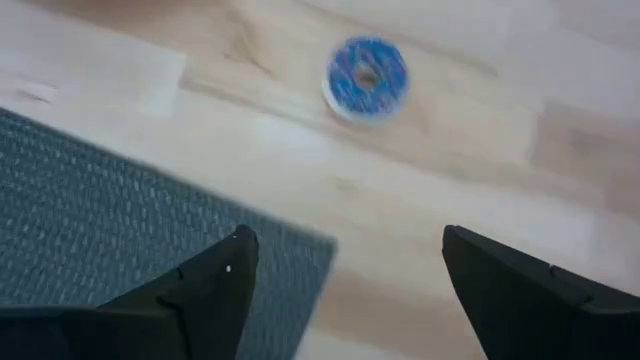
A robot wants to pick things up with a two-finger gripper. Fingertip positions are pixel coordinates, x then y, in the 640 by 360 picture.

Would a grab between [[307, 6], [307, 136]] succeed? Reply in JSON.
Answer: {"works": false, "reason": "misses"}

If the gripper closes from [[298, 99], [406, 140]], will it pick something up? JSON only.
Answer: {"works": false, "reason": "slips"}

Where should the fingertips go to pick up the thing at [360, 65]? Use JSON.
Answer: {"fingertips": [[310, 65], [419, 103]]}

